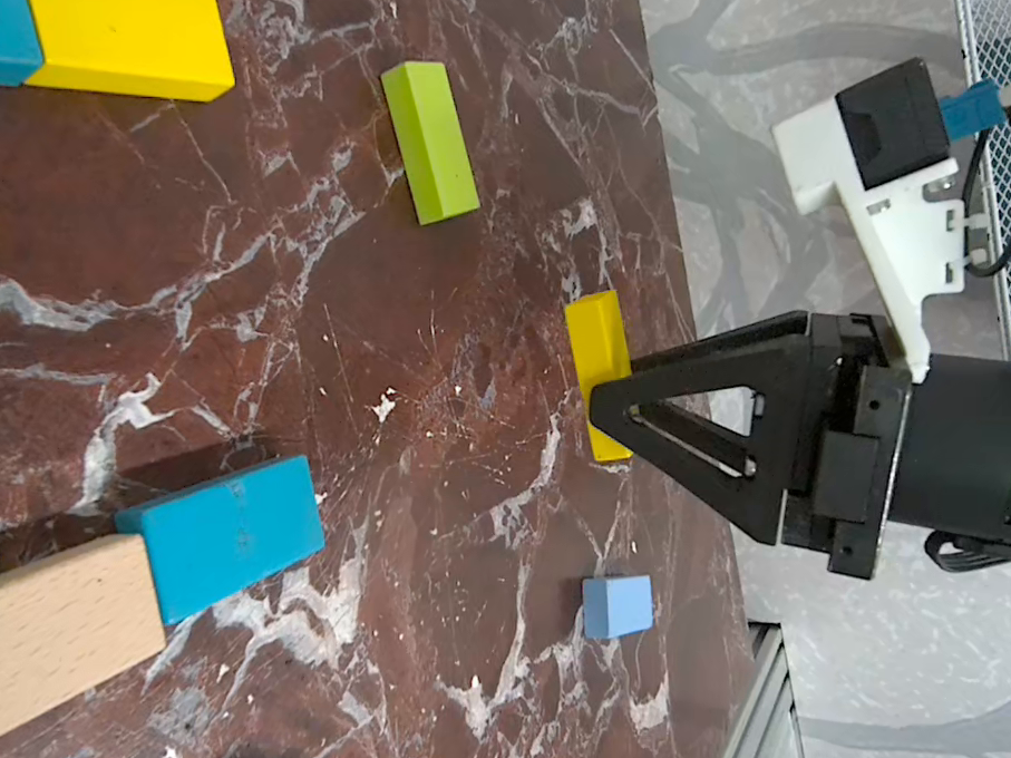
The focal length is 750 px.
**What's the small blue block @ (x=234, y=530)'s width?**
3.1 cm.

